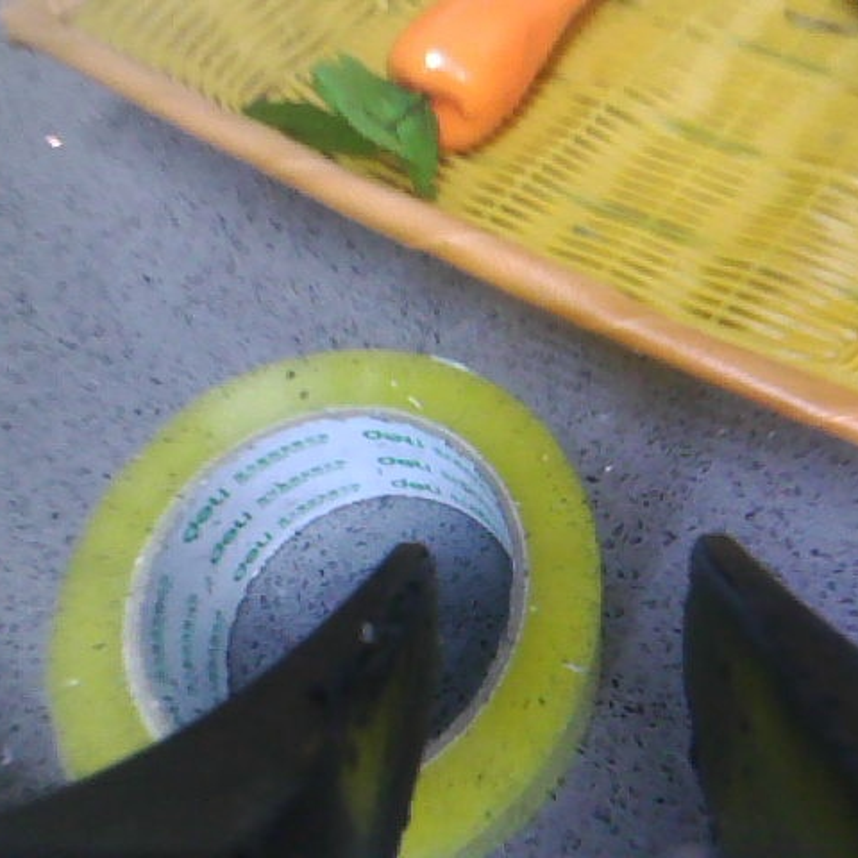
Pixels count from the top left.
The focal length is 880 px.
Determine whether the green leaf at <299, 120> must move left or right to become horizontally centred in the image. Right
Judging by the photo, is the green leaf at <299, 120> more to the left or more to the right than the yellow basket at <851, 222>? Left
